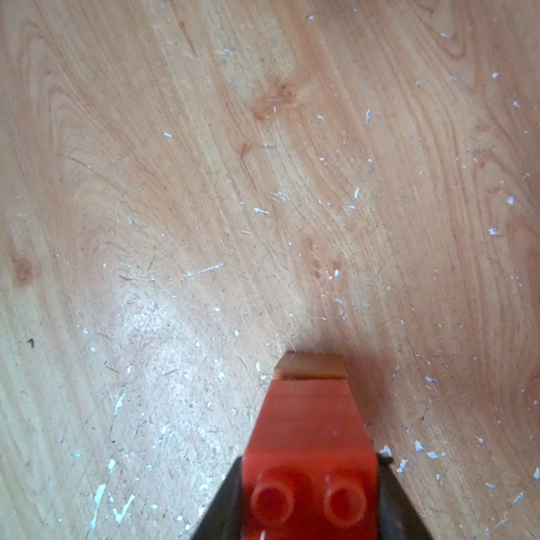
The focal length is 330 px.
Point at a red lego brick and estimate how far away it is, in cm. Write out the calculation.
Location: (310, 462)
Opposite edges: (242, 471), (376, 471)
Size in the image = 376 - 242 = 134 px
Actual size ~ 3.0 cm
Depth = focal length * actual size / size in the image = 330 * 3.0 / 134 = 7.4 cm
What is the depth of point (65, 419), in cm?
20.1
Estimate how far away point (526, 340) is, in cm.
17.7
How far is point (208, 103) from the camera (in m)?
0.200
